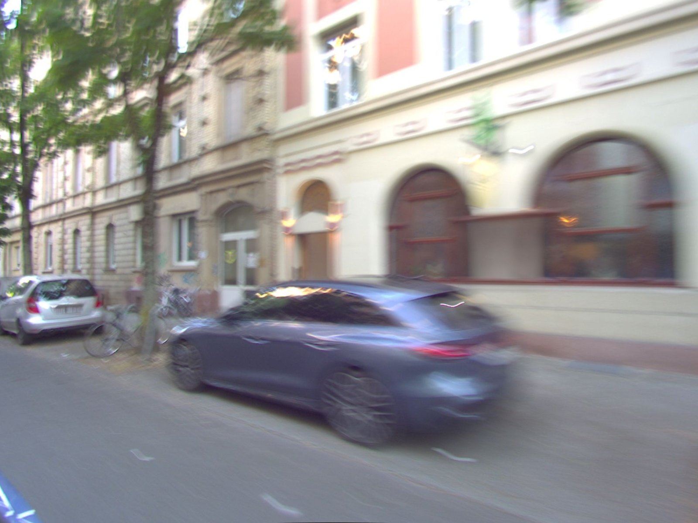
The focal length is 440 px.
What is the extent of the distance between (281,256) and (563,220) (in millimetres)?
6591

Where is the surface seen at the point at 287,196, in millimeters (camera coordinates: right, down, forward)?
(-1582, -1632, 11150)

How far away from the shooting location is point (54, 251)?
2189 centimetres

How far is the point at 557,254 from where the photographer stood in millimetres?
7383

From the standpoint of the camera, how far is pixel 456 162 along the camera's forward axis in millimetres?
8237

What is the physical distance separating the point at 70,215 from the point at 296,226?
1496 centimetres

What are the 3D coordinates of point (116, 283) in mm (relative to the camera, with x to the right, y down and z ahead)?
(-9440, 888, 17364)

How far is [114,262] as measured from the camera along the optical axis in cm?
1859

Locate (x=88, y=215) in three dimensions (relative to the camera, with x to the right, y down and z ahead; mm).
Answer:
(-11537, -2000, 18914)

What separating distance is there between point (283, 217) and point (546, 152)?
20.7 feet

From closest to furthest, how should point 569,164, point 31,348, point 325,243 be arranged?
point 569,164 < point 31,348 < point 325,243

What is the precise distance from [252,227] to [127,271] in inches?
295

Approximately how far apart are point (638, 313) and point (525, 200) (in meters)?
2.35

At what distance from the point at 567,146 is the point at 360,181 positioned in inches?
162

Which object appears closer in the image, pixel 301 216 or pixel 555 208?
pixel 555 208

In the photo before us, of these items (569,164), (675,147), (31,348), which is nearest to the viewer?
(675,147)

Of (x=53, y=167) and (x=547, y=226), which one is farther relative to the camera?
(x=53, y=167)

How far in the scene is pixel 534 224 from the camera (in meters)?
7.58

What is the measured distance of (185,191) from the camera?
1408 centimetres

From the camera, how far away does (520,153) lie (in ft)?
24.6

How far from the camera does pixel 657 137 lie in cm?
633

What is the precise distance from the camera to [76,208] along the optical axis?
1991cm

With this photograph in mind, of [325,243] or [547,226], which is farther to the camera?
[325,243]
